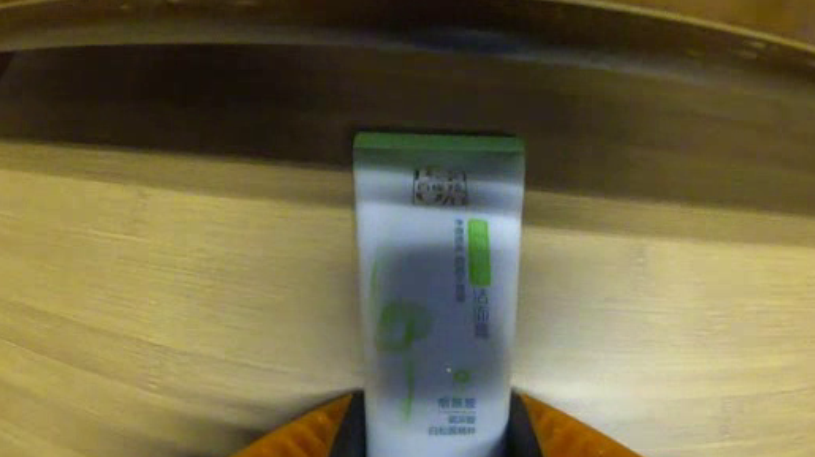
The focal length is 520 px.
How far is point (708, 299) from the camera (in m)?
0.165
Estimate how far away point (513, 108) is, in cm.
18.8
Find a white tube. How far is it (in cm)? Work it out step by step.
Location: (437, 181)
Endpoints: (364, 348), (510, 348)
Size in pixels = 510 - 364 = 146 px
Real size ≈ 3.7 cm
Depth = focal length × real size / size in pixels = 520 × 3.7 / 146 = 13.2 cm
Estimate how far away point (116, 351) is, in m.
0.156
